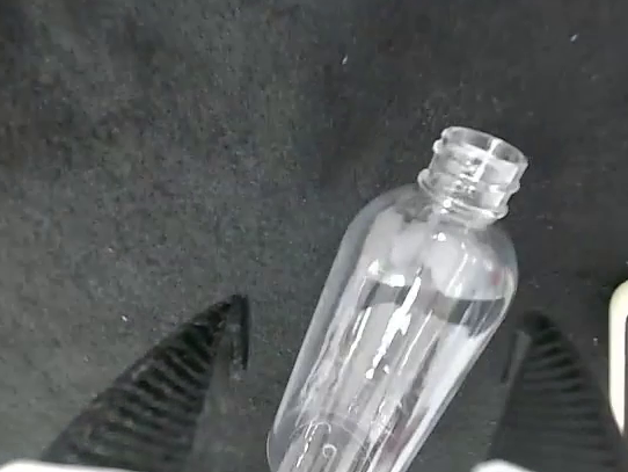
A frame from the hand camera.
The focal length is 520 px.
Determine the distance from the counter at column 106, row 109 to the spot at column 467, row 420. 151mm.
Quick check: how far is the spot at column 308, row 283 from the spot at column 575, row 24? 92mm.
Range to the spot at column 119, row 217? 149mm.
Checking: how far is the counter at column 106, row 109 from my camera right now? 132mm.
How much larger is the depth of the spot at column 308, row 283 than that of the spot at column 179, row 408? 60mm.
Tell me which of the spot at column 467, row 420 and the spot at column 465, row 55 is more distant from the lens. The spot at column 467, row 420.
